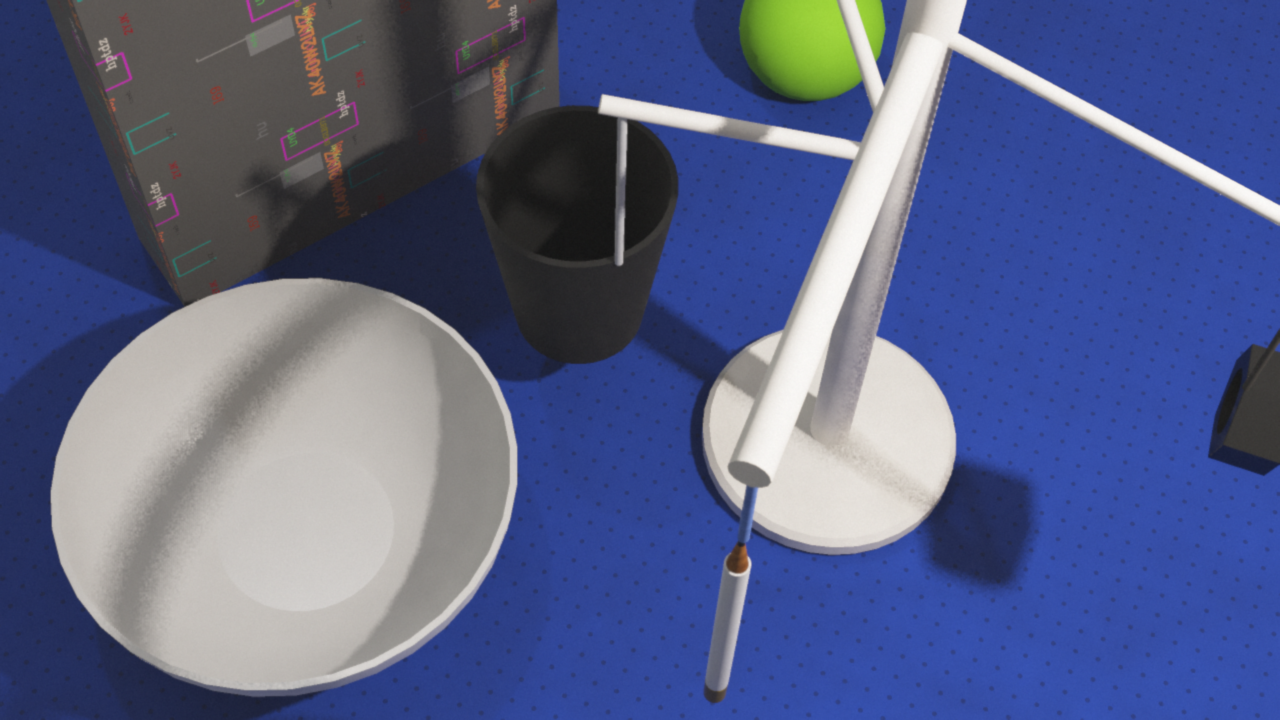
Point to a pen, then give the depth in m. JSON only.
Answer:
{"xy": [727, 622], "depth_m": 0.575}

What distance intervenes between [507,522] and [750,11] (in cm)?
32.0

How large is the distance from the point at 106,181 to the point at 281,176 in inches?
5.04

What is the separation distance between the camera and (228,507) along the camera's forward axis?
2.586 ft

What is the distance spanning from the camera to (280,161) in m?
0.806

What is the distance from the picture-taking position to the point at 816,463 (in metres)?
0.796

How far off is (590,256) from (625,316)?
64mm

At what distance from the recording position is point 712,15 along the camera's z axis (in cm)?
95.6

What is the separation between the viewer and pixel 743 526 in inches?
20.41

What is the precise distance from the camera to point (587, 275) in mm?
702

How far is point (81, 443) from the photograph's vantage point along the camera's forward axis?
0.748m

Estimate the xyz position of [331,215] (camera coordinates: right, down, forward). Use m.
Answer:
(-0.155, -0.072, 0.861)

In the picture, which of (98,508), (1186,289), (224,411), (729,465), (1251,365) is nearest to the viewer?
(729,465)

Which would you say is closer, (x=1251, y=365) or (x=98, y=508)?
(x=1251, y=365)

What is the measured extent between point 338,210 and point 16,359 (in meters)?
0.171

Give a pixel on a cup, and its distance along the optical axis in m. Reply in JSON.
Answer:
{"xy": [573, 219], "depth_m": 0.789}

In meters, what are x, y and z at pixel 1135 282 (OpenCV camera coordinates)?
(0.251, -0.039, 0.871)

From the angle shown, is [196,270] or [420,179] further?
[420,179]

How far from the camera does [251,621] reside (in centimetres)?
75.8
